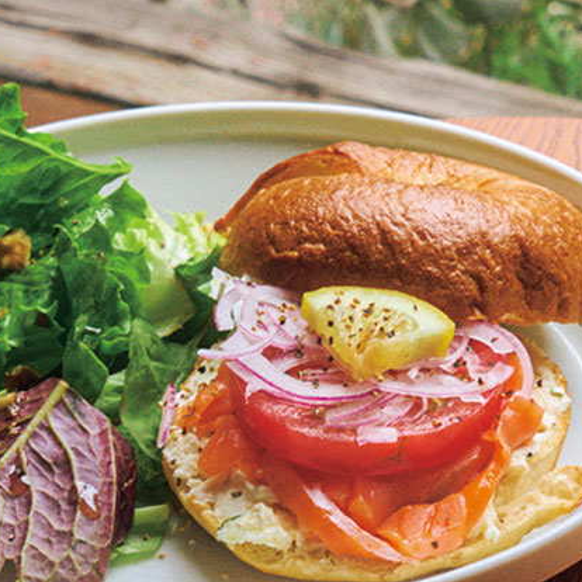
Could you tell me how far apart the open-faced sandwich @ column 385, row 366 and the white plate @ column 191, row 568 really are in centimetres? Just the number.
7.4

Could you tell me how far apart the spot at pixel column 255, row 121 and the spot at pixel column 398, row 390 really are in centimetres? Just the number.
16.3

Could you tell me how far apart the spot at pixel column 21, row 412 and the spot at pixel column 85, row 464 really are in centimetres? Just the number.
3.0

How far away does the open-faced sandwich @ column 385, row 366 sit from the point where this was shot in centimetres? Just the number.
55.2

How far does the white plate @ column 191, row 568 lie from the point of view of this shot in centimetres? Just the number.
54.1

